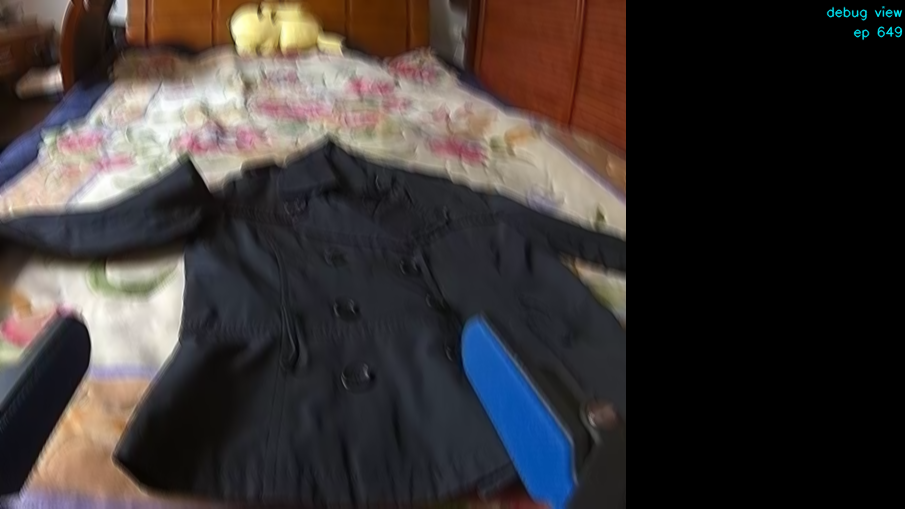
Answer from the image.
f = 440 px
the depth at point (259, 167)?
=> 27.5 inches.
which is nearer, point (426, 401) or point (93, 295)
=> The nearer one is point (426, 401).
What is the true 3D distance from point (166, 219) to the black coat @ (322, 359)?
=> About 10.3 inches, straight-line.
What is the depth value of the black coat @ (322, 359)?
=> Around 14.2 inches.
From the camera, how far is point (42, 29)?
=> Somewhere near 61.3 inches.
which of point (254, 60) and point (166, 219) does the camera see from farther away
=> Point (254, 60), it's more distant.
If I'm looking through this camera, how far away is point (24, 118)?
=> The depth is 46.6 inches.
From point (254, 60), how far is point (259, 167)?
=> I get 39.7 inches.
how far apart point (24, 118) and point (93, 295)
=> Straight line: 45.0 inches.
